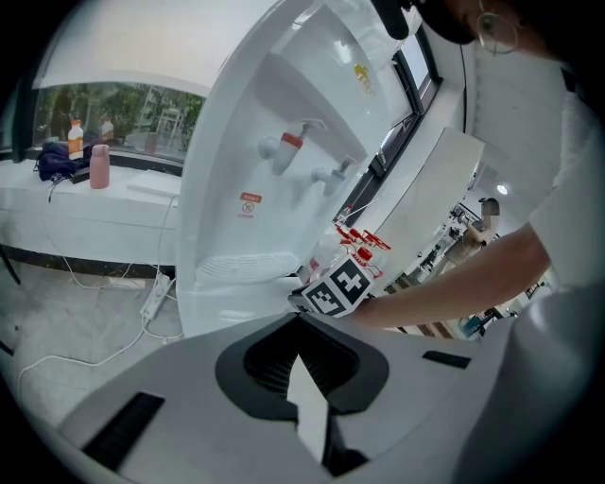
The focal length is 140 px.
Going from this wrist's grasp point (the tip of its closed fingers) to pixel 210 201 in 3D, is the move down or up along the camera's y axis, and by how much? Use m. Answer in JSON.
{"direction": "up", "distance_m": 0.109}

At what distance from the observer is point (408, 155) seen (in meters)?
1.050

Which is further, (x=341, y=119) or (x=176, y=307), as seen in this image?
(x=176, y=307)

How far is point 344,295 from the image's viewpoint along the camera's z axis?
18.2cm

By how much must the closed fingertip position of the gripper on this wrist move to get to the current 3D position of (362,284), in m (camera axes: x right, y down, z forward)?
(0.084, 0.007, 0.087)

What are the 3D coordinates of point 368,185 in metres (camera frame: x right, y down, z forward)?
(0.698, -0.591, 1.335)

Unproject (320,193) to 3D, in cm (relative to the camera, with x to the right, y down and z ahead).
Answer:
(4.2, -10.2, 28.3)

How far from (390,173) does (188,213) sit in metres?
1.594

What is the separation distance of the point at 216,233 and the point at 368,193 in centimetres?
148.7

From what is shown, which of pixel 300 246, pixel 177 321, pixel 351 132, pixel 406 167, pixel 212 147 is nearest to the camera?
pixel 212 147

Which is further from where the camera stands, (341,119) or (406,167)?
(406,167)

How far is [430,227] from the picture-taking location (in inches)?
37.46

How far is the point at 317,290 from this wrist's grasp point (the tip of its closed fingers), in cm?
9.7

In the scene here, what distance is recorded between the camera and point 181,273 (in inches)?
6.90

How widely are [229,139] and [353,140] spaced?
7.41 inches

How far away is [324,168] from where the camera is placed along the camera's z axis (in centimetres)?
24.6

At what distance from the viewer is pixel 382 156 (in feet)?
3.906

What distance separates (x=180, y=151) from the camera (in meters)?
0.521

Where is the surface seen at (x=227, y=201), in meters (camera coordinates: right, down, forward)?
(-0.103, -0.059, 0.186)

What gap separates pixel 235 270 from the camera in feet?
0.781

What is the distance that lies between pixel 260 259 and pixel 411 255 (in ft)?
4.280

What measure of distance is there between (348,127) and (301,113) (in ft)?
0.235

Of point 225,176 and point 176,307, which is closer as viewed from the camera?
point 225,176

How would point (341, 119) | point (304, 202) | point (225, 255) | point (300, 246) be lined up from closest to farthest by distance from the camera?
point (341, 119), point (225, 255), point (304, 202), point (300, 246)

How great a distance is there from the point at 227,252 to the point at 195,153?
17.9cm

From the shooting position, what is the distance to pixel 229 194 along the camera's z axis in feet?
0.592

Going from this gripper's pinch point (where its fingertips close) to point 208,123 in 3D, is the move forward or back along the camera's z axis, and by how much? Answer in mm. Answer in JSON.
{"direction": "back", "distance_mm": 21}
